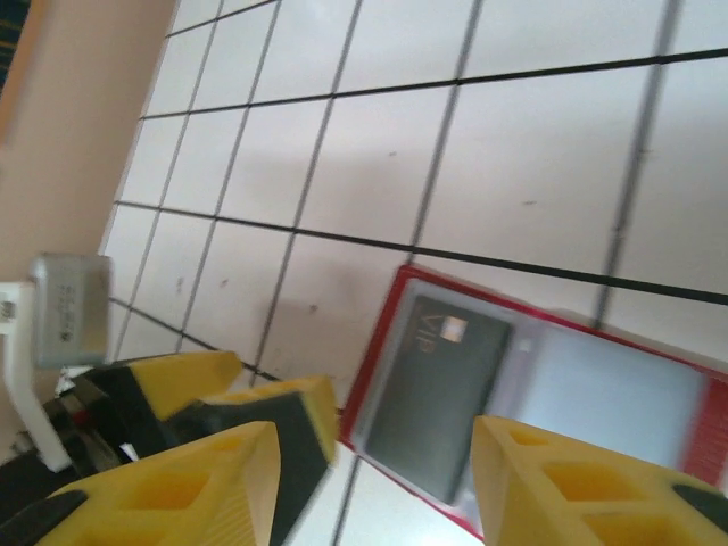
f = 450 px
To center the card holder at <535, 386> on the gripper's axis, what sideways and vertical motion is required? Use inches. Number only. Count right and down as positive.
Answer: [2.9, 2.3]
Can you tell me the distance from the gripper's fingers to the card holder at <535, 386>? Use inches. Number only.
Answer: 5.0
